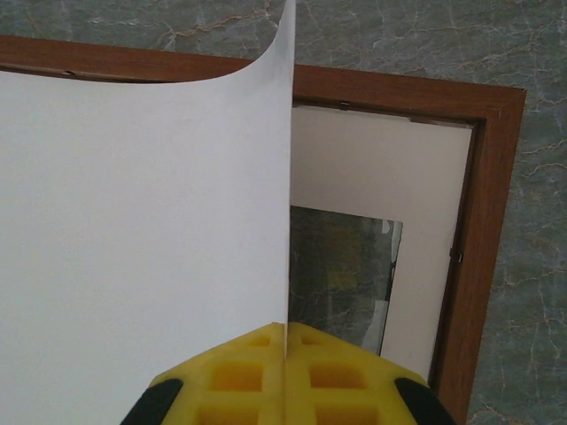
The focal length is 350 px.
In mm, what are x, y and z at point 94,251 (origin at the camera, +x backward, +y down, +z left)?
(-198, 24, 111)

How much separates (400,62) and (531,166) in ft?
0.272

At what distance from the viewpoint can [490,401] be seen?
0.179 meters

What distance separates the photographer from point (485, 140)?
15.9 centimetres

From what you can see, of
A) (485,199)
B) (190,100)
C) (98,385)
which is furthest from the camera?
(98,385)

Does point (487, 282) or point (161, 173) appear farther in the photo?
point (161, 173)

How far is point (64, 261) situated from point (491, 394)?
0.812ft

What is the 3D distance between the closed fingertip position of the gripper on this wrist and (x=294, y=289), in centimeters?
9.4

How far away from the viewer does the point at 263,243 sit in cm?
18.6

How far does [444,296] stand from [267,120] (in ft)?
0.417

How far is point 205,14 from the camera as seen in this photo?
0.186 m

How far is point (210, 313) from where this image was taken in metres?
0.192

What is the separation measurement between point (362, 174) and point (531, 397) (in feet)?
0.470

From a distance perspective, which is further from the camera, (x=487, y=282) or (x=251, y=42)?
(x=251, y=42)

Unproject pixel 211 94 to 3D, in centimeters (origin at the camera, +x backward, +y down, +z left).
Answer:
(-18.0, -6.0, 3.9)

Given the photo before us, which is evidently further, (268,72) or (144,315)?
(144,315)

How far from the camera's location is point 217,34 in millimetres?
185

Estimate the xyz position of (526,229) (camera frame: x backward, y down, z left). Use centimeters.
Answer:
(-17.3, 1.0, -12.0)

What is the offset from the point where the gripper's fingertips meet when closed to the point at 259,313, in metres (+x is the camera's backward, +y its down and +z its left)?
(-0.096, 0.022, 0.016)

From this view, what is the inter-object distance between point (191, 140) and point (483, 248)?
156 millimetres

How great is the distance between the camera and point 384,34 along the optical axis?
0.576 ft

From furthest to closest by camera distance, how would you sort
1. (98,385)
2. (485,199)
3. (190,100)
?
(98,385)
(190,100)
(485,199)

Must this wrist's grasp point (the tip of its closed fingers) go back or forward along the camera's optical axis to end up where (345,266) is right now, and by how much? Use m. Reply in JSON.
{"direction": "forward", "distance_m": 0.090}

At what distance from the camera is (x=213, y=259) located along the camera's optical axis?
0.189m

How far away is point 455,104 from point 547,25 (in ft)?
0.209

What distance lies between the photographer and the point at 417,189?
17.7cm

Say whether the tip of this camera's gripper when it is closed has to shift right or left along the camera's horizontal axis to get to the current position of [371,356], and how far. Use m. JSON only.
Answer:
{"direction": "right", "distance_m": 0.017}
